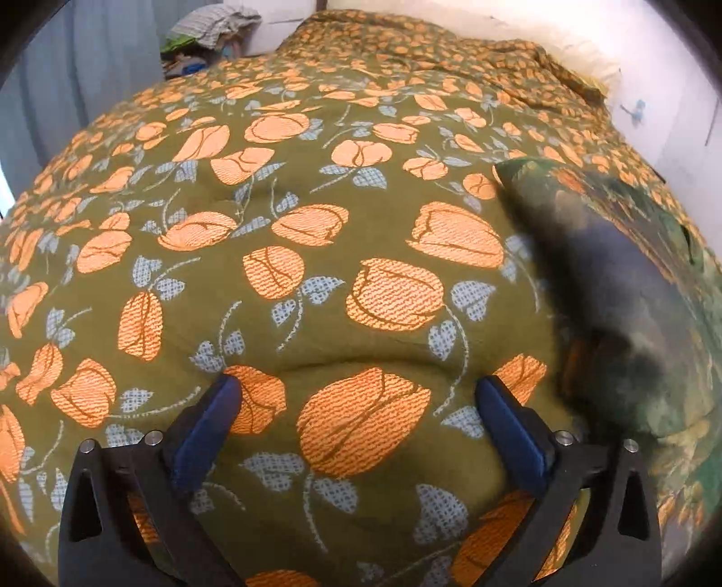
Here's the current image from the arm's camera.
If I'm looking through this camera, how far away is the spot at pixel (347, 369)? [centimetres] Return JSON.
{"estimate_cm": 9.8}

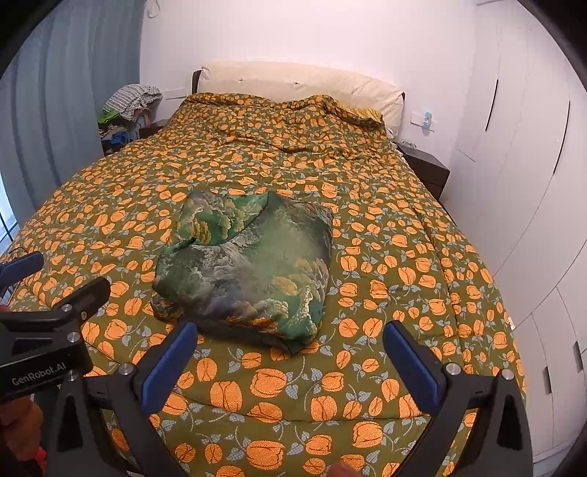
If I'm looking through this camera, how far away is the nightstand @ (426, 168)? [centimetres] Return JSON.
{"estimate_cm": 145.4}

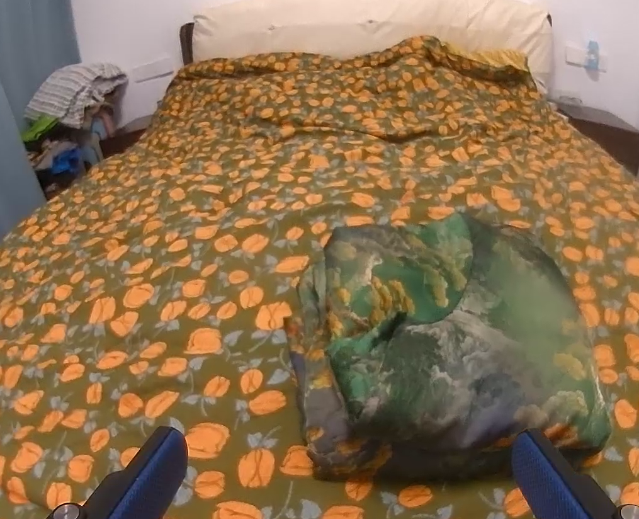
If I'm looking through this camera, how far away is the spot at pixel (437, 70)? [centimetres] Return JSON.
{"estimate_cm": 138.3}

